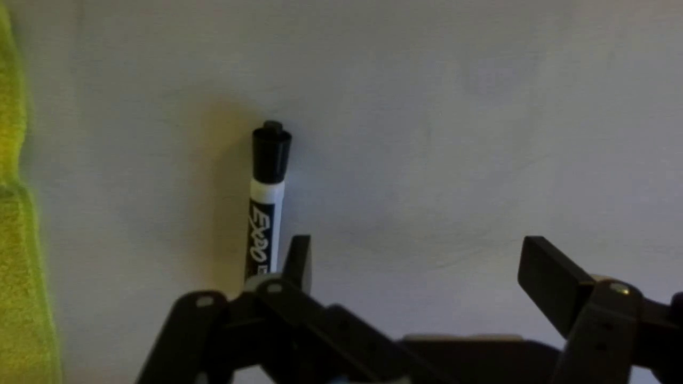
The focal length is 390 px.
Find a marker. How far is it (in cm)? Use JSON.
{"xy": [271, 139], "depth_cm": 18.3}
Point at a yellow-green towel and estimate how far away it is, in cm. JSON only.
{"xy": [29, 356], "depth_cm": 26.2}
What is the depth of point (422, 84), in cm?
18.9
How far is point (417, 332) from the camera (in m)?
0.285
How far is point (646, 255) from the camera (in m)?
0.260
